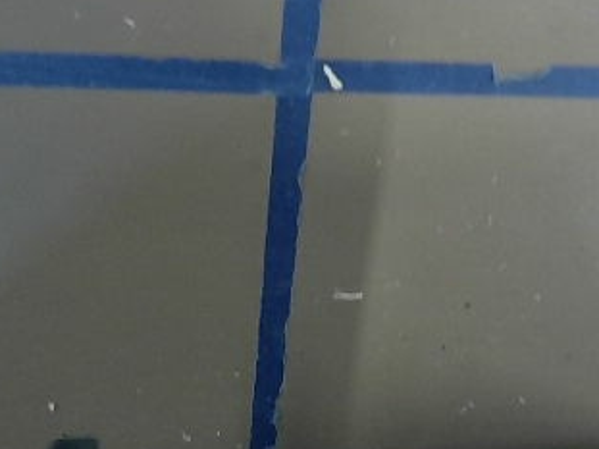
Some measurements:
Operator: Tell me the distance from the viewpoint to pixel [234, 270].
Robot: Estimated at 28.1 centimetres.
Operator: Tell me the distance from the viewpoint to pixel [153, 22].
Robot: Estimated at 23.2 centimetres.
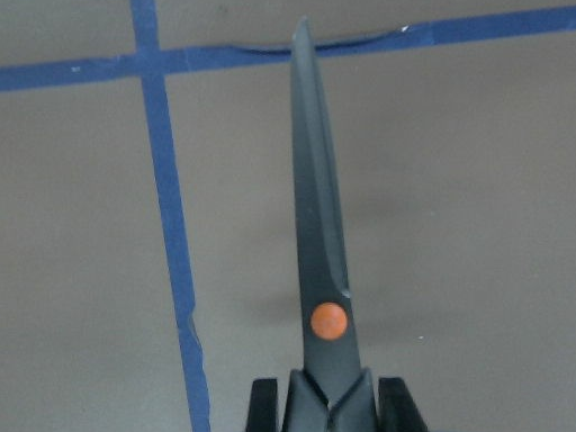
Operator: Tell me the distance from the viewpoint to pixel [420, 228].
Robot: Estimated at 23.7 centimetres.
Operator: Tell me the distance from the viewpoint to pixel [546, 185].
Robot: Estimated at 23.5 centimetres.
